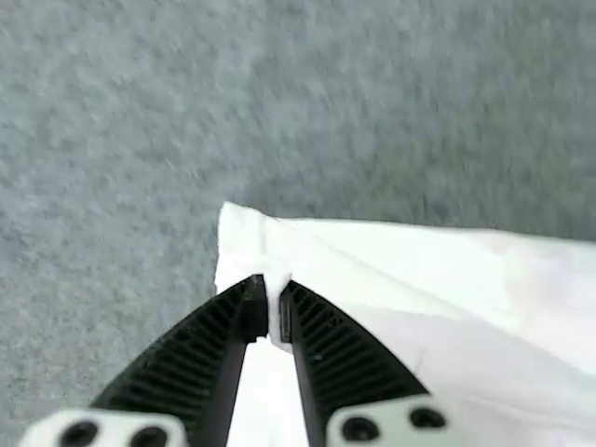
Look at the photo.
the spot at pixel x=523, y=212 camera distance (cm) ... 24.2
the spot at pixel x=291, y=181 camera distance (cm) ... 24.6
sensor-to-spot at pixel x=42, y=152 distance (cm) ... 25.3
